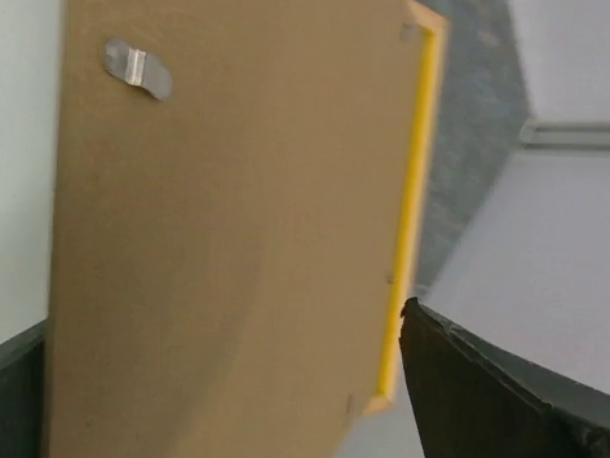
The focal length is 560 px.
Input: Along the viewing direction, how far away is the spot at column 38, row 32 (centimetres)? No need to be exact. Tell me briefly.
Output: The estimated depth of the spot at column 38, row 32 from the camera is 25 centimetres.
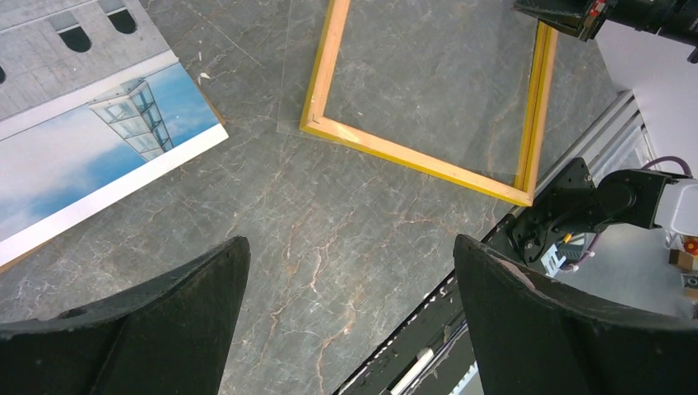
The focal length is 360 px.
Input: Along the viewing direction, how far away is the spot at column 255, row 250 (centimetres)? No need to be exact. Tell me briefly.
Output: The estimated depth of the spot at column 255, row 250 from the camera is 34 centimetres.
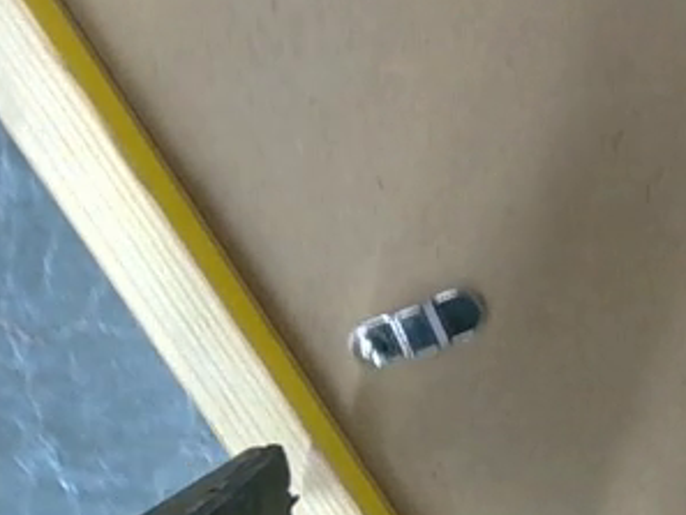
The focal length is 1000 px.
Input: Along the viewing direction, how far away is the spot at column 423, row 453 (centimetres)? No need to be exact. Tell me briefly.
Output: The estimated depth of the spot at column 423, row 453 from the camera is 18 centimetres.
